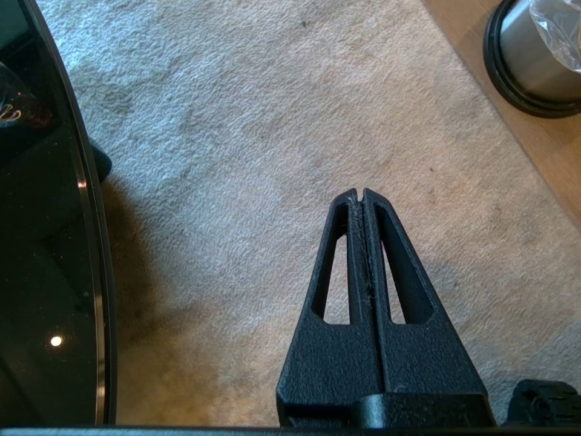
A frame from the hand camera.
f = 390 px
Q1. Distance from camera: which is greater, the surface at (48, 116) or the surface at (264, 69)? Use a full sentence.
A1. Looking at the surface at (48, 116) and the surface at (264, 69), the one further back is the surface at (264, 69).

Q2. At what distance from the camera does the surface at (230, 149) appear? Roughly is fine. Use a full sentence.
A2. Along the camera's viewing axis, the surface at (230, 149) is 0.66m out.

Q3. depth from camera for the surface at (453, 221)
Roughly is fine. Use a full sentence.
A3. Judging by eye, the surface at (453, 221) is 0.63m from the camera.

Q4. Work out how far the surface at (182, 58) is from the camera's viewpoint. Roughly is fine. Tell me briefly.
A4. The surface at (182, 58) is at a depth of 0.67m.

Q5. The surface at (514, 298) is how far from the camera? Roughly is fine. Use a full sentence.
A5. From the viewpoint of this photo, the surface at (514, 298) is 0.61m away.

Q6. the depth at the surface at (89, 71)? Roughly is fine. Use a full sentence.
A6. The distance between the lens and the surface at (89, 71) is 0.69m.

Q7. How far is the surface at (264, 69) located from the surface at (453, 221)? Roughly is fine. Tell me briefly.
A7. The surface at (264, 69) and the surface at (453, 221) are 0.40m apart.

